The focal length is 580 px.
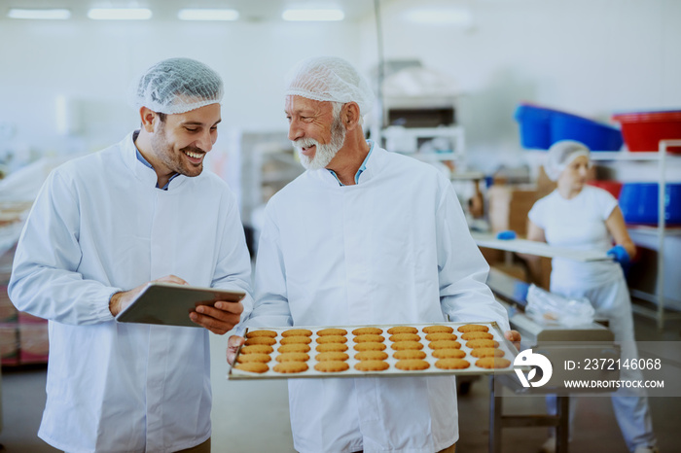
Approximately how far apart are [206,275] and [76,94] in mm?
7648

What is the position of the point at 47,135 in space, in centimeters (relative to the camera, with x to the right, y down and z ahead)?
(-409, -127, 808)

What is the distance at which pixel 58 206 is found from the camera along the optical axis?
1.48 m

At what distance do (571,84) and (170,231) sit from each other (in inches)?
214

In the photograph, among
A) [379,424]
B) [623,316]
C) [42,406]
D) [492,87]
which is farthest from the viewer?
[492,87]

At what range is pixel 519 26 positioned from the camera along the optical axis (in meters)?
6.70

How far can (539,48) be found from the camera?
253 inches

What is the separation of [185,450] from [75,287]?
541 millimetres

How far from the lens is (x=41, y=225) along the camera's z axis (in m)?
1.47

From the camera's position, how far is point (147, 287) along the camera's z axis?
1189 millimetres

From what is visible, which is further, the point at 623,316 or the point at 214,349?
the point at 214,349

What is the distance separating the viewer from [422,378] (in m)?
1.54

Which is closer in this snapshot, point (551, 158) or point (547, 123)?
point (551, 158)

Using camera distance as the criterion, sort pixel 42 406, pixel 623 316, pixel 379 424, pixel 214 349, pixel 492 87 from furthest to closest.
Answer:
1. pixel 492 87
2. pixel 214 349
3. pixel 42 406
4. pixel 623 316
5. pixel 379 424

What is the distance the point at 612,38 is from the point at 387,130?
222 centimetres

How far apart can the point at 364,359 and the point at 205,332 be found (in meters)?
0.49

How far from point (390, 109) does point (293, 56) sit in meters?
2.80

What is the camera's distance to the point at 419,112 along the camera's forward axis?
6883mm

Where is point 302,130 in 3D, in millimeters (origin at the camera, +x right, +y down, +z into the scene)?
(-108, -271, 1635)

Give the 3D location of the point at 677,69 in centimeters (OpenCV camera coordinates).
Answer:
(272, -127, 466)

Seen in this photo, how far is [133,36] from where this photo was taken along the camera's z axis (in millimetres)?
8242

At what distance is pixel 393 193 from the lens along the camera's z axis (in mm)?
1664

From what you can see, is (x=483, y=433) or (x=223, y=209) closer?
(x=223, y=209)
